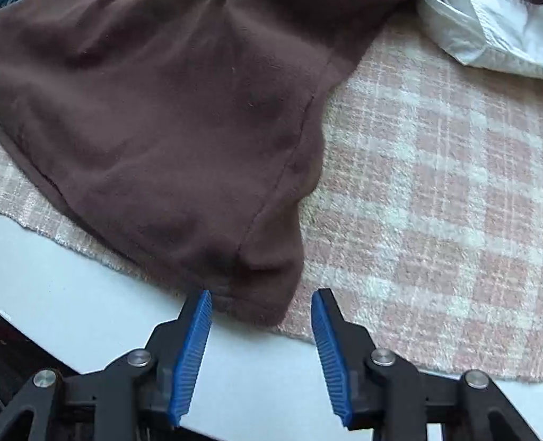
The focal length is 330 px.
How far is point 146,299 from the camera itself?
154mm

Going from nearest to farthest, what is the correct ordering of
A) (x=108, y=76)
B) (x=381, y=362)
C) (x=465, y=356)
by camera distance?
(x=381, y=362)
(x=465, y=356)
(x=108, y=76)

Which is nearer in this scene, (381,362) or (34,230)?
(381,362)

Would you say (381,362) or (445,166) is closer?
(381,362)

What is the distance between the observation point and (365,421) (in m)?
0.063

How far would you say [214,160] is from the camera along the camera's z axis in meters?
0.156

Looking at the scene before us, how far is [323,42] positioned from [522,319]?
0.190 m

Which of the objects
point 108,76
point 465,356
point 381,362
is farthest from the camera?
point 108,76

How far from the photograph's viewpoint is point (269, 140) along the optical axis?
15.7 centimetres

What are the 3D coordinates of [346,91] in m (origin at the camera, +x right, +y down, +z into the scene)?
(0.042, -0.071, 0.168)

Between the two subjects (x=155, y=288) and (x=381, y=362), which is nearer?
(x=381, y=362)

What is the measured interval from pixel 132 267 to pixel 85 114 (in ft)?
0.346

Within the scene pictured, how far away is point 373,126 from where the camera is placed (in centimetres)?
16.2

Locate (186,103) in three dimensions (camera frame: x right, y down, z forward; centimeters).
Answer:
(-4.7, -6.6, 17.1)

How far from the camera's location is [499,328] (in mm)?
131

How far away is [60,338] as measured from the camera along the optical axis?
0.502ft

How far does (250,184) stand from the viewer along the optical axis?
0.477 ft

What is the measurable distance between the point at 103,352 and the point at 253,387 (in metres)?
0.083

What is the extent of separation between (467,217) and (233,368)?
13.7 centimetres

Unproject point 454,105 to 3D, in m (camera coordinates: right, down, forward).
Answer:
(0.107, -0.065, 0.160)

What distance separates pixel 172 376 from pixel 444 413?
6.8 cm

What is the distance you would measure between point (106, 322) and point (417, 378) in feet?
0.495

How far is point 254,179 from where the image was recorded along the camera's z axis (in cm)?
14.6
